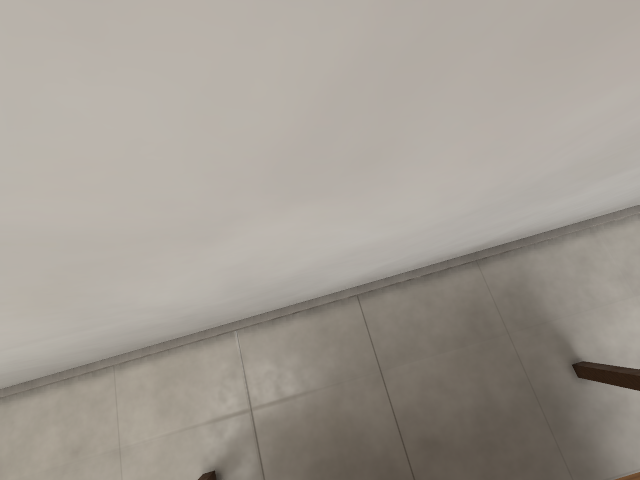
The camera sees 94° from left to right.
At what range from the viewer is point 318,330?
128.2 cm

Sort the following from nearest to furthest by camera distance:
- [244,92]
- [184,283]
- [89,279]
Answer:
[244,92] → [89,279] → [184,283]

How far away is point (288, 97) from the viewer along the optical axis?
0.574 ft

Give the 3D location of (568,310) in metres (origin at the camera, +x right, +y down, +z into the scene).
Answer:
(1.031, 0.293, 1.242)

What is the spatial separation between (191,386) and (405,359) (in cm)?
89.8

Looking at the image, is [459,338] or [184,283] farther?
[459,338]

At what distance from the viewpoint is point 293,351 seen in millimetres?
1265

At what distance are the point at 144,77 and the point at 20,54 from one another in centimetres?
4.2

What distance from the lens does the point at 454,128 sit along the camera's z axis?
260 millimetres

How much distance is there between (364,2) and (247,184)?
156 millimetres

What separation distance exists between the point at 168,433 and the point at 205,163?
1.41 metres

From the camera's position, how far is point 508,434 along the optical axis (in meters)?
1.14

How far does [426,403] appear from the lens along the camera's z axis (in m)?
1.18

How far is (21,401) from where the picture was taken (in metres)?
1.28

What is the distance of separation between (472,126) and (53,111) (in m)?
0.29

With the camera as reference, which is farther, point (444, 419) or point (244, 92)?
point (444, 419)

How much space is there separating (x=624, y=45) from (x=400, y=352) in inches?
47.01

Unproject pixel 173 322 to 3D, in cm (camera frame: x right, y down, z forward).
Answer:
(-40.7, 22.9, 83.1)

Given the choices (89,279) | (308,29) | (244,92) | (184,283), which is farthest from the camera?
(184,283)

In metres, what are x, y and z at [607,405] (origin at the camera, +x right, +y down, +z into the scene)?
(1.096, 0.631, 1.141)

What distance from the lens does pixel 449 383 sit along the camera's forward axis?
119.6cm

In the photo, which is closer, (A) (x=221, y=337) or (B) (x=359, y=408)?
(B) (x=359, y=408)

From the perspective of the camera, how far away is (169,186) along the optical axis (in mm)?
226
